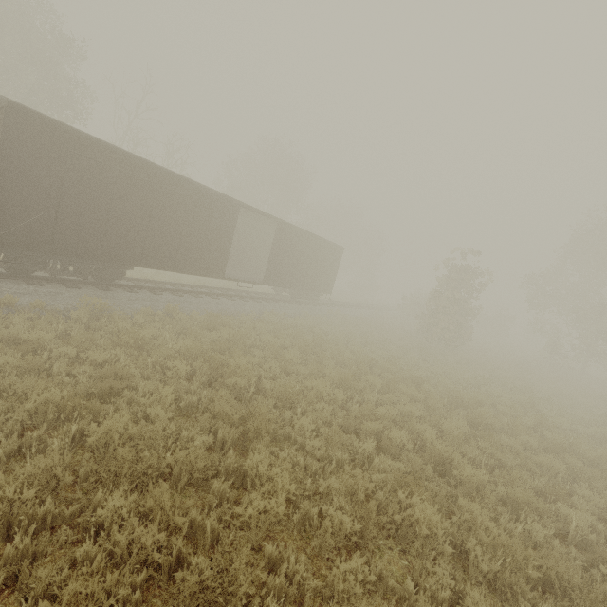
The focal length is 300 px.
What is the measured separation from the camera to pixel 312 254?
64.9 feet

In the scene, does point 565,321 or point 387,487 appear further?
point 565,321

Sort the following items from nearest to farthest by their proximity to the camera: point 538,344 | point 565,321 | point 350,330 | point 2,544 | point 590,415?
point 2,544
point 590,415
point 350,330
point 565,321
point 538,344

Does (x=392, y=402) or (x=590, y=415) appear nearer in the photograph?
(x=392, y=402)

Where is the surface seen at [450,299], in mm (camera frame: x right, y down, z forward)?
(9920, -289, 20547)

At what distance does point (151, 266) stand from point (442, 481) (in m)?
11.3

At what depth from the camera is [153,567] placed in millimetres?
3234

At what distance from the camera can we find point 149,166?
1043 centimetres

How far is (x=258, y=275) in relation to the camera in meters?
20.9

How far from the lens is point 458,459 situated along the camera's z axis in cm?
602

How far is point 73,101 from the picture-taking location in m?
20.2

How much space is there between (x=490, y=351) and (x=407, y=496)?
2417cm

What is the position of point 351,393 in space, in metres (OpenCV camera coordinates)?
(1.37, 2.57, 8.71)

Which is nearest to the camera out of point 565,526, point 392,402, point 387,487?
point 387,487

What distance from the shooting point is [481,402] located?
1090cm

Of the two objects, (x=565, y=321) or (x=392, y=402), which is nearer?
(x=392, y=402)

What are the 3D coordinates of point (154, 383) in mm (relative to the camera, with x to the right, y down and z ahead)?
(-3126, 1677, 6352)

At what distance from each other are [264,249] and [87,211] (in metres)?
12.1

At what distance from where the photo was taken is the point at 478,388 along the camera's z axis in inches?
523
